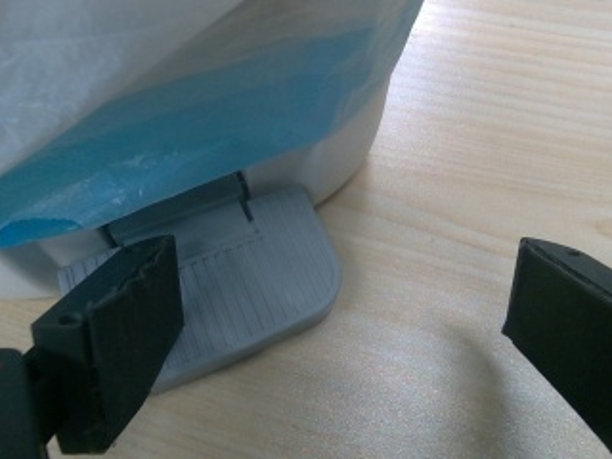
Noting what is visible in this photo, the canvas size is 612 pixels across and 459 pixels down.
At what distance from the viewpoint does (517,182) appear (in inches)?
5.73

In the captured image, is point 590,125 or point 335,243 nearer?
point 335,243

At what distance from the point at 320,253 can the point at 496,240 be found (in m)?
0.060

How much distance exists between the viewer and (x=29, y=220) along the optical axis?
0.085 meters

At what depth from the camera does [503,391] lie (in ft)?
0.348

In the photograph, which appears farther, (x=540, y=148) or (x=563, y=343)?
(x=540, y=148)

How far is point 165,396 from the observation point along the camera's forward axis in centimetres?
10.5

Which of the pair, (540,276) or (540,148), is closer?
(540,276)

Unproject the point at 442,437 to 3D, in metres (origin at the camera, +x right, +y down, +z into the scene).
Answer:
(0.033, 0.050, 0.100)

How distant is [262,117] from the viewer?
0.317 ft

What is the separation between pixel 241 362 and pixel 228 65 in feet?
0.240

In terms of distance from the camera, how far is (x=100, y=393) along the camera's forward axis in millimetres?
61

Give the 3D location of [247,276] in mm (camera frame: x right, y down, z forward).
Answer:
(-16, 13, 113)

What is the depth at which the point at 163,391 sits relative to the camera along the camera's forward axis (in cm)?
10.4

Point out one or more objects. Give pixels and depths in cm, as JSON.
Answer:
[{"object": "grey pedal", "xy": [257, 278], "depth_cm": 11.3}]

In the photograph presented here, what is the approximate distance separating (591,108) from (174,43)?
6.76 inches

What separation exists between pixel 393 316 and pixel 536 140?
9.5 centimetres

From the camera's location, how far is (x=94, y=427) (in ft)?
0.203
